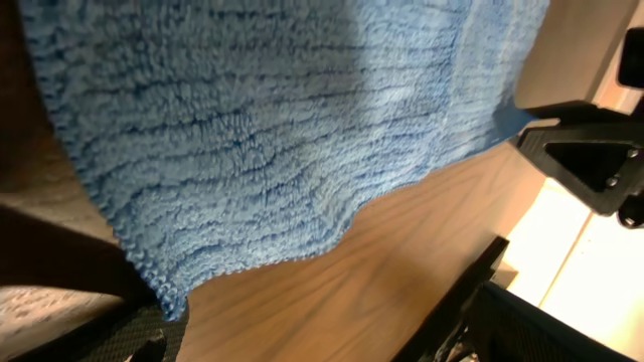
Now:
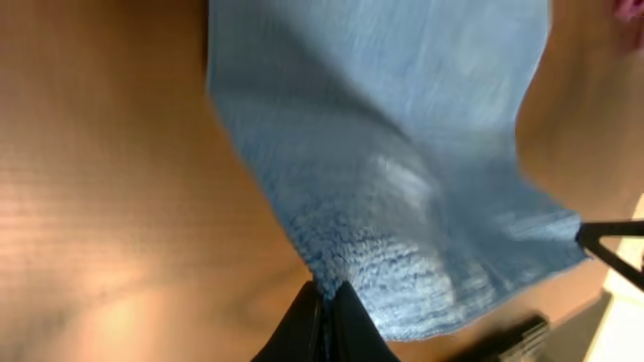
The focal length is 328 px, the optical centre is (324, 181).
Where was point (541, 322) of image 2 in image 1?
[507, 242]
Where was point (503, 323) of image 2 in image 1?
[476, 254]
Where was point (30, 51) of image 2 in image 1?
out of view
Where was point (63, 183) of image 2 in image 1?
out of view
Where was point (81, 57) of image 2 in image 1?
out of view
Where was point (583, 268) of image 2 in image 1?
[534, 181]
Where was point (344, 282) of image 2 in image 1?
on the gripper
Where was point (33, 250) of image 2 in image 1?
out of view
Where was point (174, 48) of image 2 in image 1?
out of view
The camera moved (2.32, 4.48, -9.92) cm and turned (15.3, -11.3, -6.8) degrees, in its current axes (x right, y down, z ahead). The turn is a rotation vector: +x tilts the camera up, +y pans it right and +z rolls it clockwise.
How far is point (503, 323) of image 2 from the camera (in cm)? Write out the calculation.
Match in image 1: (476, 254)
Lens distortion: small
Without the rotation = (476, 254) rotated by (-15.3, 11.3, 6.8) degrees = (571, 399)
Parallax in y = 399 - 323 = 76 px
Pixels from centre = 399 - 181 = 218 px
Depth = (focal length * move down - pixels from centre * move ahead) / parallax = (328 * 4.48 - 218 * (-9.92)) / 76 = (1469.44 - (-2162.56)) / 76 = 3632 / 76 = 47.8 cm
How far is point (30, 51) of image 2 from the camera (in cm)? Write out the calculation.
Match in image 1: out of view, so can't triangulate
Depth by eye ≈ 12.7 cm
